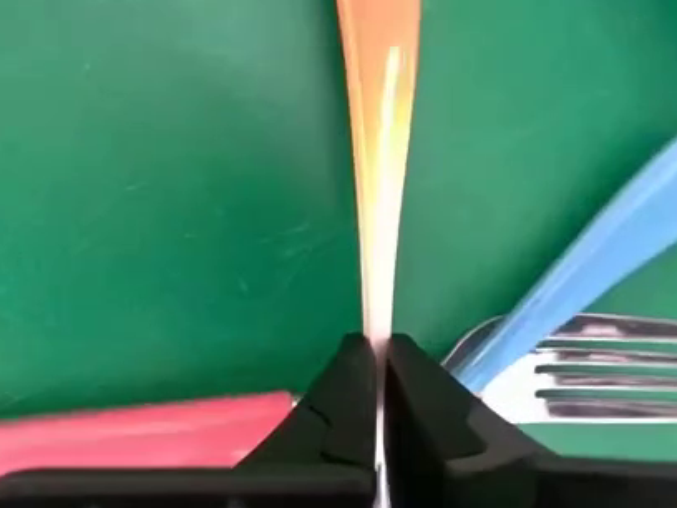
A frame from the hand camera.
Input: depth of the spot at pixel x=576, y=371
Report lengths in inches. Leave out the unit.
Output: 5.0
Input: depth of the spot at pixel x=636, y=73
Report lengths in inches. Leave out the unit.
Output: 4.7
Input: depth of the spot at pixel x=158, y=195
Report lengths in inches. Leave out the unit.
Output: 4.1
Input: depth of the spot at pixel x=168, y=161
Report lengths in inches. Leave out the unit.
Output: 4.1
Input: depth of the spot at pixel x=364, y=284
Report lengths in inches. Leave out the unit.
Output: 4.4
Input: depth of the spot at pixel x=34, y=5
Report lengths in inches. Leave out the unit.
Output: 3.8
